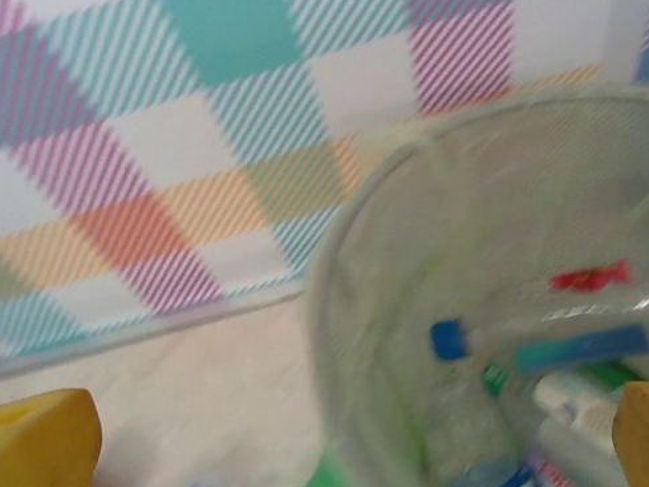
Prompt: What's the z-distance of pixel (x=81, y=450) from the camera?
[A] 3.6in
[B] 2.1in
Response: A

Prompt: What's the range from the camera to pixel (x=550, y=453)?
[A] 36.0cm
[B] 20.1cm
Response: A

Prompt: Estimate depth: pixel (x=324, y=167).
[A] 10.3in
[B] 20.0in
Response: B

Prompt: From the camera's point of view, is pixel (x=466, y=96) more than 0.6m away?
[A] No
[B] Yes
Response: A

